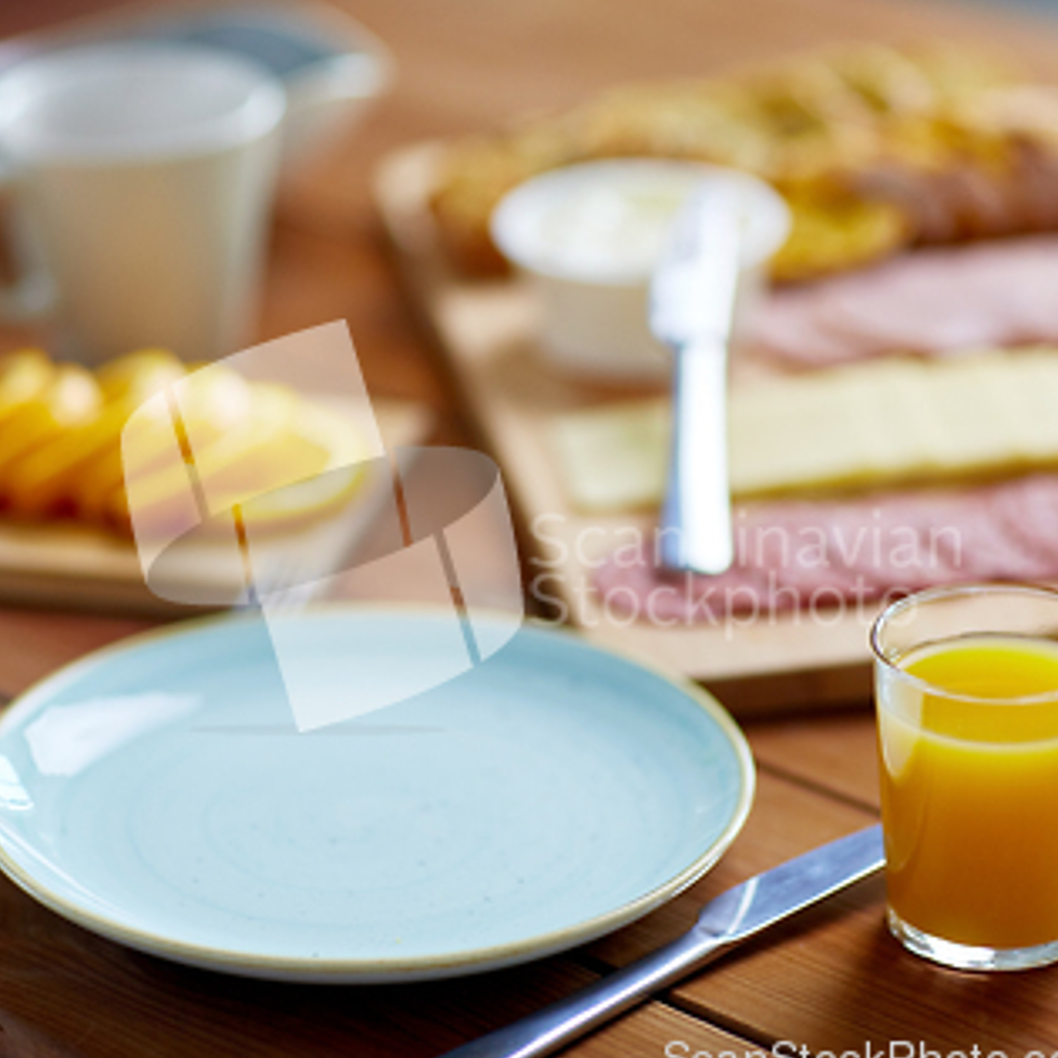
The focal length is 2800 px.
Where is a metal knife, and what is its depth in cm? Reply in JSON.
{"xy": [700, 377], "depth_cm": 92.3}
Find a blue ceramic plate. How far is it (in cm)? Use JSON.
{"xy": [361, 797], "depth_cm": 76.4}
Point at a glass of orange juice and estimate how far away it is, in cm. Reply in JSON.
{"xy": [995, 770], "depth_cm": 69.9}
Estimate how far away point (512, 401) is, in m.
0.995
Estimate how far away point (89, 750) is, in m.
0.772
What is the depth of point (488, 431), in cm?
97.6
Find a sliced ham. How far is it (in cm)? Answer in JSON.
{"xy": [972, 303], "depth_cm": 103.6}
